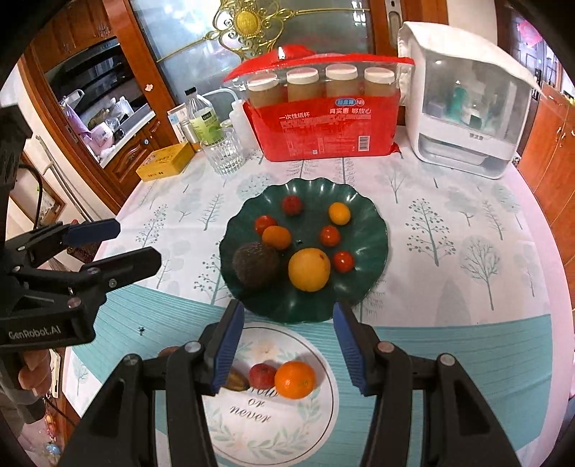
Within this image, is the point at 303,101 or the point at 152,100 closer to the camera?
the point at 303,101

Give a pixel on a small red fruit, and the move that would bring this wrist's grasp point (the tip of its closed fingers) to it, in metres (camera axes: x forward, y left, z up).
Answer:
(261, 375), offset (0.083, 0.031, -0.106)

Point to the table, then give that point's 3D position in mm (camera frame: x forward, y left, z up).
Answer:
(467, 230), at (276, -299, 28)

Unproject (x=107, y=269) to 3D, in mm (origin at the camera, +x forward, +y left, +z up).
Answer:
(85, 94, -11)

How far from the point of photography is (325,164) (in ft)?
1.381

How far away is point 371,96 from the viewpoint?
285 mm

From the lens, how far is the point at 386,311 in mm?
249

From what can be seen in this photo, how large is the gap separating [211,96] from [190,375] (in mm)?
597

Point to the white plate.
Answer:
(316, 424)

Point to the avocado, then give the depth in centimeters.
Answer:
(256,265), 26.1 centimeters

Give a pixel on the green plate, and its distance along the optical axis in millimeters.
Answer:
(374,230), 293 millimeters

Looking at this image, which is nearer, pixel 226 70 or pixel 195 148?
pixel 226 70

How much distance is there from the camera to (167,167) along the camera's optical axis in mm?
512

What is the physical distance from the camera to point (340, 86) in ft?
0.932

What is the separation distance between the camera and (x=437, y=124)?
0.279m

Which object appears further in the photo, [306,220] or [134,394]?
[306,220]

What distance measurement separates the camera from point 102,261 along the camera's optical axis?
0.278 ft

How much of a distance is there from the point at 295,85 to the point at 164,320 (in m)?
0.441

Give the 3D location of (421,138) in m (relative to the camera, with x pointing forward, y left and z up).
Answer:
(0.336, -0.260, 0.214)

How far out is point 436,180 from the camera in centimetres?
34.4

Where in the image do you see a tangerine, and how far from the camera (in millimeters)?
(295, 380), 195 millimeters

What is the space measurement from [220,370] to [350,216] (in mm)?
282

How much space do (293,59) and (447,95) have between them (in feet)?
0.997
